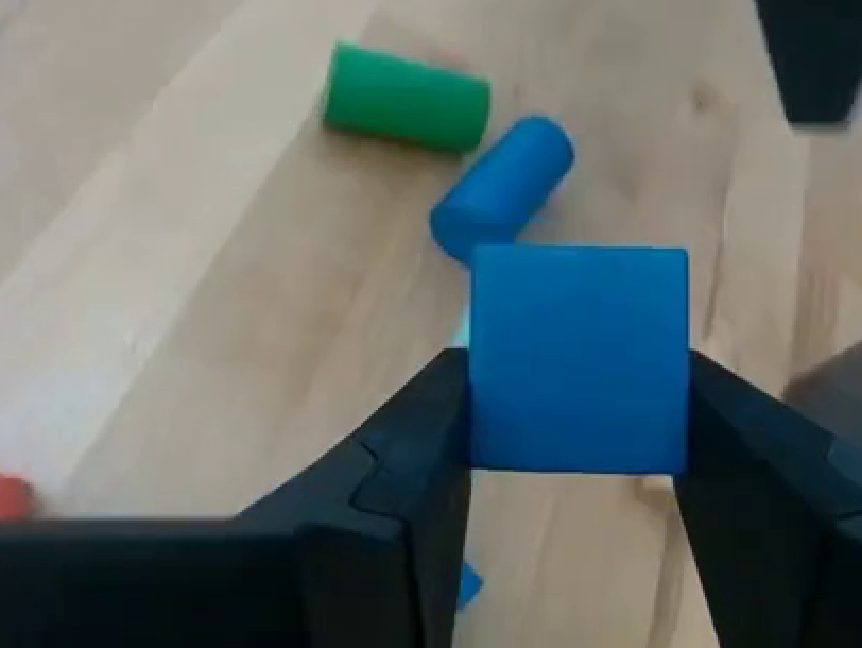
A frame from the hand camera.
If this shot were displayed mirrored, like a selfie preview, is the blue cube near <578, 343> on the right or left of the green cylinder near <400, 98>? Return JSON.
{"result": "left"}
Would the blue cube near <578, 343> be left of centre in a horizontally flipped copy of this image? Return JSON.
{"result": "yes"}
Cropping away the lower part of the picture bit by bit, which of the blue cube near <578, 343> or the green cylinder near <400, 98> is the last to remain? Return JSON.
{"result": "the green cylinder"}
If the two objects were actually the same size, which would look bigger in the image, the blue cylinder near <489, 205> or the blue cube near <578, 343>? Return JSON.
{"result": "the blue cube"}
